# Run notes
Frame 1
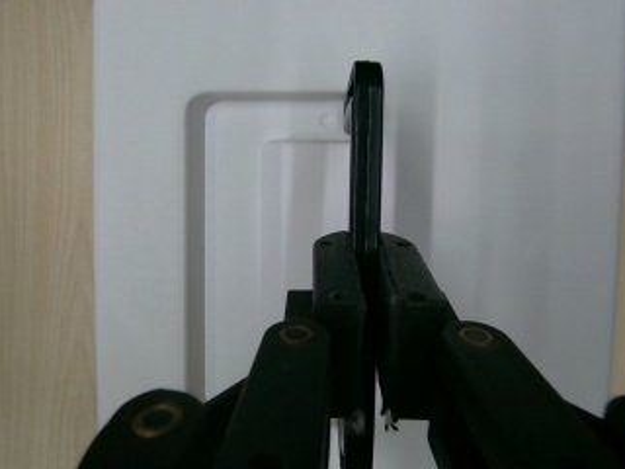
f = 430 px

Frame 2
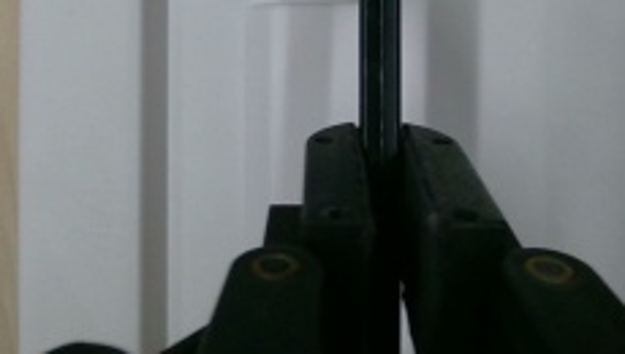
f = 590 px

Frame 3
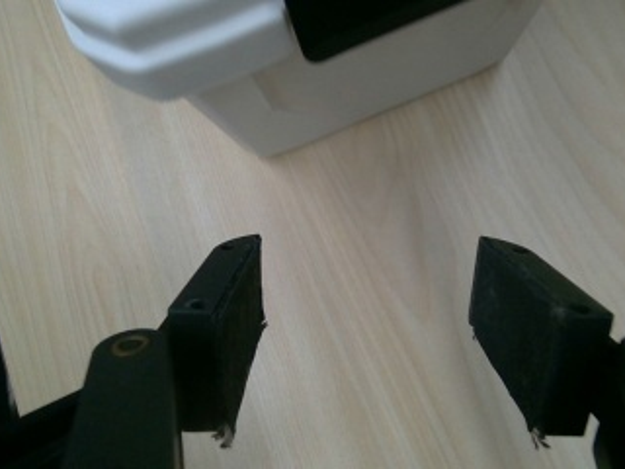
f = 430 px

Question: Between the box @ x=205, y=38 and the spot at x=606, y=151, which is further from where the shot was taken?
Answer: spot at x=606, y=151

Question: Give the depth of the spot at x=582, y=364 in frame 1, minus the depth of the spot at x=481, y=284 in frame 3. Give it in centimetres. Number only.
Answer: 15.6

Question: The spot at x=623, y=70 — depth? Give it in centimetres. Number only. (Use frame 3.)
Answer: 22.5

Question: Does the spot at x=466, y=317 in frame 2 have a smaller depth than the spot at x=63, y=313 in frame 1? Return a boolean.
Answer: True

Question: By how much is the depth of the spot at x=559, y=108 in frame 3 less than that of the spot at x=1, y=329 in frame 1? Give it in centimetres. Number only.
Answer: 8.0

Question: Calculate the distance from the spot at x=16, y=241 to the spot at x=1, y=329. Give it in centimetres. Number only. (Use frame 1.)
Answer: 6.5

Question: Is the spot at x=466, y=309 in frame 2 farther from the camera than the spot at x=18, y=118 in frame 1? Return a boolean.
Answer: False

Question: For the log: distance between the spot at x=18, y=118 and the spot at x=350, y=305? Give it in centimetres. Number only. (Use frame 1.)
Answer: 32.9

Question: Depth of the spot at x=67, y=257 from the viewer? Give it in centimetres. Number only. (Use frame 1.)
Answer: 30.5

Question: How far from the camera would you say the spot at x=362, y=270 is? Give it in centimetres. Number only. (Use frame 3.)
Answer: 23.3

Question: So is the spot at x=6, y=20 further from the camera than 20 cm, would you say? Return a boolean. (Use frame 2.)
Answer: True

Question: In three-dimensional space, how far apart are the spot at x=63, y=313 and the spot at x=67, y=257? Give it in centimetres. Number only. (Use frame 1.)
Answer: 4.1

